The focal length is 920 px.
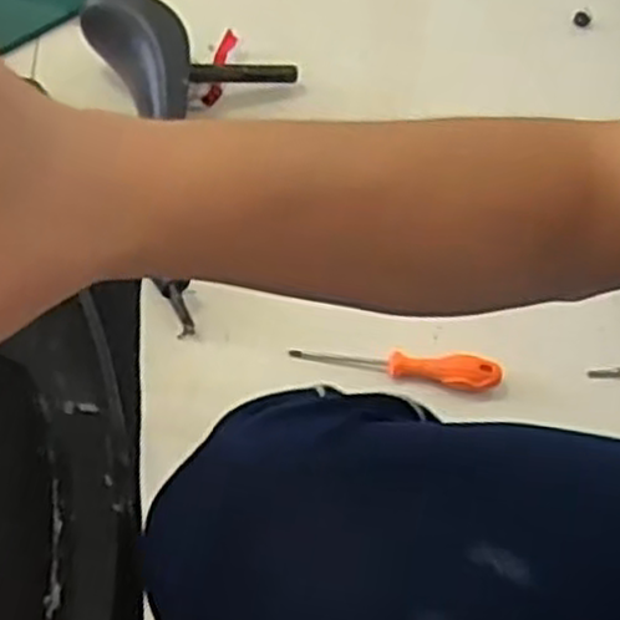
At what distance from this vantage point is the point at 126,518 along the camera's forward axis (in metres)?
0.39

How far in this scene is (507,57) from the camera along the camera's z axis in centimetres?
113.4

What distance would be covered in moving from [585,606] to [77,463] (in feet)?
0.68

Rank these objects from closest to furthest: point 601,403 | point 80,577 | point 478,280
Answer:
point 478,280, point 80,577, point 601,403

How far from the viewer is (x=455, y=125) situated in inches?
13.04

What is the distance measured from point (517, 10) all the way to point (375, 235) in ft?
3.17

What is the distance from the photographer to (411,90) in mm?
1106

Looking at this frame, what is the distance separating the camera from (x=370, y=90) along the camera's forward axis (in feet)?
3.57

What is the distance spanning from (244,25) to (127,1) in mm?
163

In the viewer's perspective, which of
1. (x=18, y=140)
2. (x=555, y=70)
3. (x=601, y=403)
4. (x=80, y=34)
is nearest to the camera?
(x=18, y=140)

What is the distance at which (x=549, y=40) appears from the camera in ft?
3.73

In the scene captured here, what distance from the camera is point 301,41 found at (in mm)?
1095

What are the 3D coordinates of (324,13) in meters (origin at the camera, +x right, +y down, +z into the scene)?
(0.018, -0.368, 1.121)

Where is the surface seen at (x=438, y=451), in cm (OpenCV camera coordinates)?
(5.3, 5.8, 38.5)

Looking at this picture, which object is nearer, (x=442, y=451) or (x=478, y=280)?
(x=478, y=280)

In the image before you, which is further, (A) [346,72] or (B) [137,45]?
(A) [346,72]

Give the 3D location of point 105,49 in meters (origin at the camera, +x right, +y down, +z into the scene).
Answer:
(-0.227, -0.289, 1.001)

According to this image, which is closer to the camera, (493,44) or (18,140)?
(18,140)

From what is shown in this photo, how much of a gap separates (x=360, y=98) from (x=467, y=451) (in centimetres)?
75.5

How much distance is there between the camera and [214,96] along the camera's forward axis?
3.415ft

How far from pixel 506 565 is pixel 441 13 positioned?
3.082 ft

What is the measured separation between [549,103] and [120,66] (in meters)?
0.55

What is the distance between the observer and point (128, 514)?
38.9 centimetres
